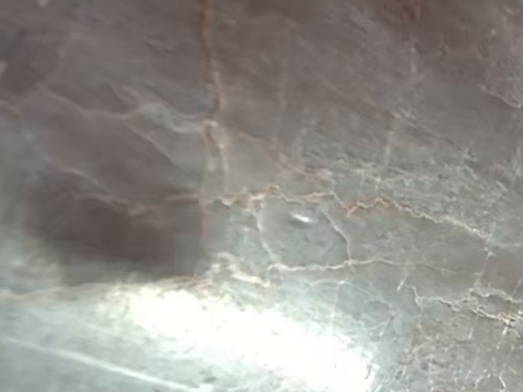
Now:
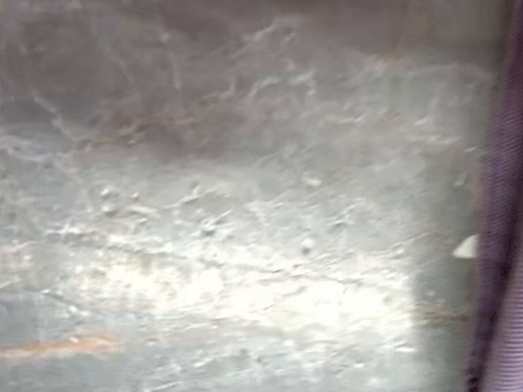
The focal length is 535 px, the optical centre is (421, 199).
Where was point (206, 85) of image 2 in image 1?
out of view
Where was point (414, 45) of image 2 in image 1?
out of view
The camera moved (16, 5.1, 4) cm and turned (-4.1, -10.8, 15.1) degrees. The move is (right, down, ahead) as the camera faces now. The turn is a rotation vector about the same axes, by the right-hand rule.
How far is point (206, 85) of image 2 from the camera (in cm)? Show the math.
Same point in image 1: out of view, so can't triangulate
Depth ≈ 13.8 cm
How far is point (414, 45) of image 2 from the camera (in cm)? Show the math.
Same point in image 1: out of view, so can't triangulate
Depth ≈ 15.2 cm
